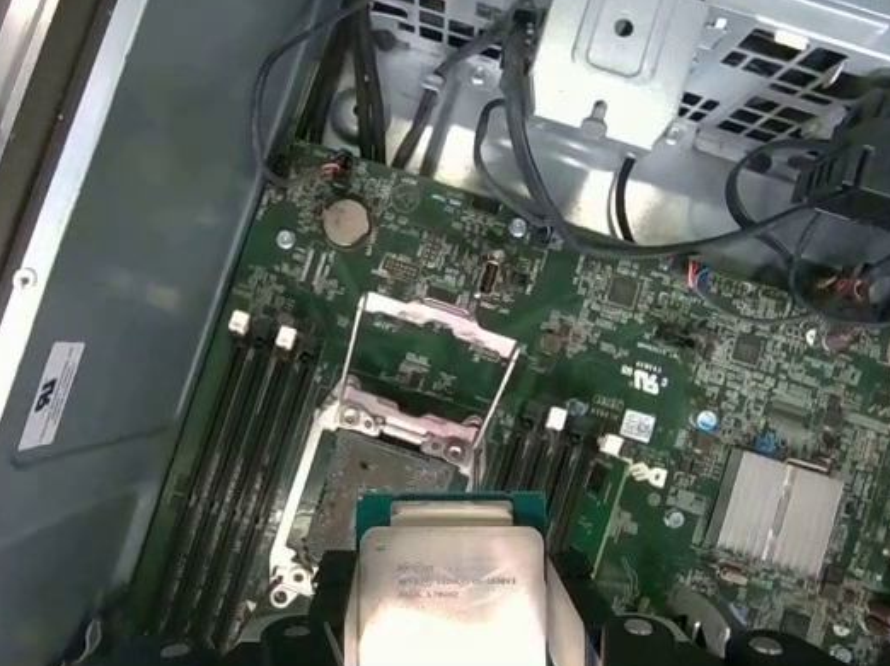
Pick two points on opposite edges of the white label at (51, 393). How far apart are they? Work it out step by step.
Physical span: about 3.0 cm
Opposite edges: (33, 448), (69, 343)
Apparent span = sqrt((69 - 33)^2 + (448 - 343)^2) = 111 px
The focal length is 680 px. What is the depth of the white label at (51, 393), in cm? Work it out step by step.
Depth = focal length * physical span / apparent span = 680 * 3.0 / 111 = 18.4 cm
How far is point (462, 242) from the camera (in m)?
0.294
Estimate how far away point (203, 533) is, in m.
0.286
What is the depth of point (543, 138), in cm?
31.1
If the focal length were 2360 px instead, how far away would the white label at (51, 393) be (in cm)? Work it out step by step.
Depth = focal length * physical span / apparent span = 2360 * 3.0 / 111 = 63.8 cm
